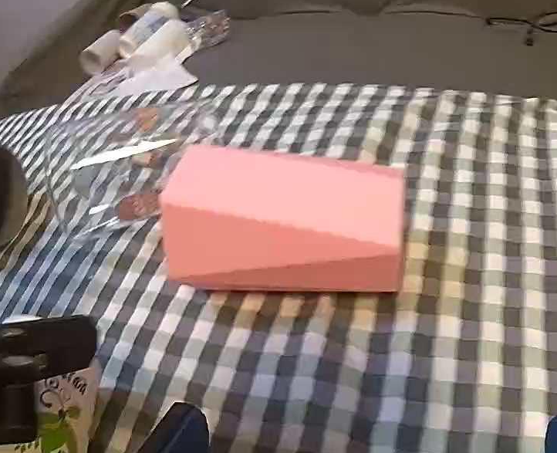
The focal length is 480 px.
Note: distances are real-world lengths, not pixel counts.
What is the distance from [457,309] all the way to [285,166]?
0.095 metres

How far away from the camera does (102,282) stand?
253mm

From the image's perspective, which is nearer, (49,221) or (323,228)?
(323,228)

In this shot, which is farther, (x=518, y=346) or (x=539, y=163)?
(x=539, y=163)

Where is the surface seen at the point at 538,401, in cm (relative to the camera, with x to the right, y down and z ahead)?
(9.8, 6.7, 15.3)

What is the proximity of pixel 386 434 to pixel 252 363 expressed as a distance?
0.065 meters

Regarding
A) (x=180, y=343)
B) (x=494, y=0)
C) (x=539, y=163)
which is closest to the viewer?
(x=180, y=343)

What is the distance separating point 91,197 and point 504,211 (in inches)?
8.44

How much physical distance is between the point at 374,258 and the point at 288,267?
1.34 inches

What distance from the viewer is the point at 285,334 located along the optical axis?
0.204 meters

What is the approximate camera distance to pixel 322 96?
32.7cm

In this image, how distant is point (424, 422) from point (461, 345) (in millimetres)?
37

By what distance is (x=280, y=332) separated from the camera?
0.674ft

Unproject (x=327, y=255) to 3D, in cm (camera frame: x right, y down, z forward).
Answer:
(1.9, 1.1, 18.0)

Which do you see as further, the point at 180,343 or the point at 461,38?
the point at 461,38

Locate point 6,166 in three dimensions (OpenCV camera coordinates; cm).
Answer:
(-20.3, -4.9, 31.0)

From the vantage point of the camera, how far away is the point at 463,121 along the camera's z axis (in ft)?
0.896

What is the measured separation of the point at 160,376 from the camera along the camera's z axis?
0.203 metres

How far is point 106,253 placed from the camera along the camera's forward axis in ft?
0.877

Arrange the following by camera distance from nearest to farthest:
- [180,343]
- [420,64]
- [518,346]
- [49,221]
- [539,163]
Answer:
[518,346]
[180,343]
[539,163]
[49,221]
[420,64]

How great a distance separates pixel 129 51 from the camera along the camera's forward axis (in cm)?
99.3

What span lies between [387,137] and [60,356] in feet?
0.704

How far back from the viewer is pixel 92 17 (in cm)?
100.9
